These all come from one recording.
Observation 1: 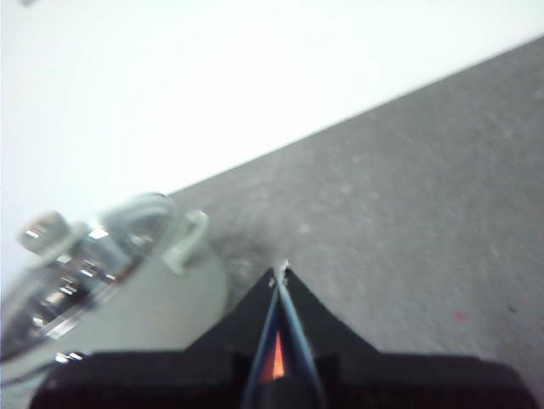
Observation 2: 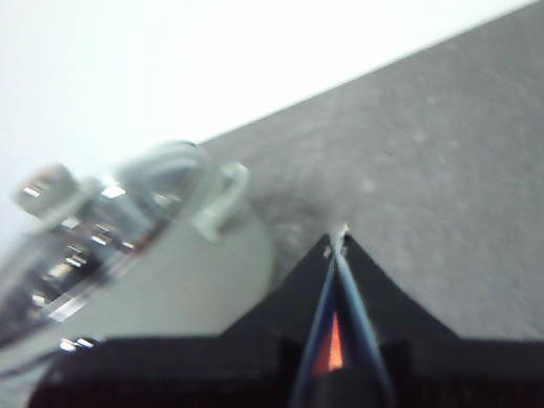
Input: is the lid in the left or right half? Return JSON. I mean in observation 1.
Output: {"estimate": "left"}
